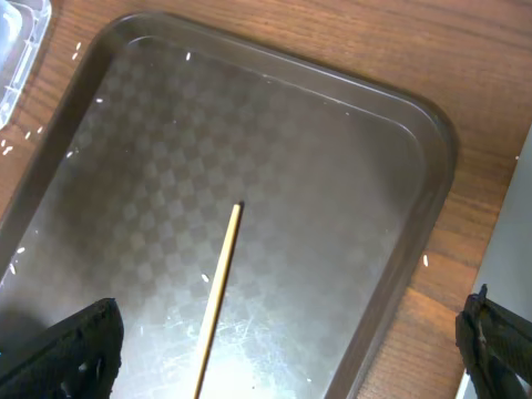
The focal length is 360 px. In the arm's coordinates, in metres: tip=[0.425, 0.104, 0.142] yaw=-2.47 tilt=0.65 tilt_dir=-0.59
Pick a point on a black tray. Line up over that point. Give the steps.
Black tray: pixel (202, 123)
Where the gripper would land: (334, 292)
Offset right in the image ≈ -0.098 m
Offset up in the image ≈ 0.124 m
Image right, in the arm's axes = (cos(yaw), sin(yaw)) = (cos(-2.47), sin(-2.47)) = (-0.783, -0.622)
Image up, in the arm's axes = (-sin(yaw), cos(yaw)) = (0.622, -0.783)
Move = offset right × image right + offset up × image up = -0.098 × (-0.783, -0.622) + 0.124 × (0.622, -0.783) = (0.154, -0.036) m
Goal = tip + move = (0.425, 0.104) + (0.154, -0.036) = (0.579, 0.068) m
Length of the move = √(0.154² + (-0.036)²) = 0.158 m
Lined up before moving (within 0.02 m)? 0.158 ≥ 0.02, so no
